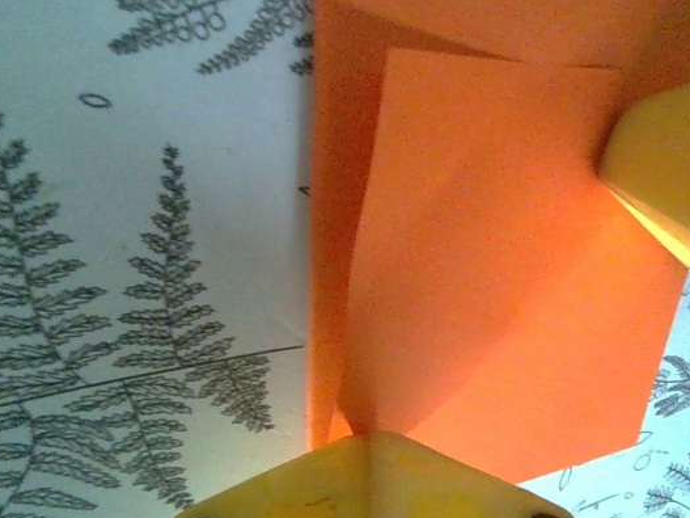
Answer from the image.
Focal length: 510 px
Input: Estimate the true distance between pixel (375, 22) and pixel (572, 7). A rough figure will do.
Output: ~4 cm.
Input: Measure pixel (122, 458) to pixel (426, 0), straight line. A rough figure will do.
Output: ~8 cm.
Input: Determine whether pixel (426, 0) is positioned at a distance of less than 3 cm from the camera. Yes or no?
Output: No.
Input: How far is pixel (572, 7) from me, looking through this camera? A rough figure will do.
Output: ~8 cm.
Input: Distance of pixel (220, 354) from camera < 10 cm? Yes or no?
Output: Yes.
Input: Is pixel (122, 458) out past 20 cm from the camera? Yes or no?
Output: No.
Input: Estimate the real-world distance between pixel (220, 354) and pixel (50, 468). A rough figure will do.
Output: ~3 cm.
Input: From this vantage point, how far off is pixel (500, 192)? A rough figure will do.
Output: ~9 cm.
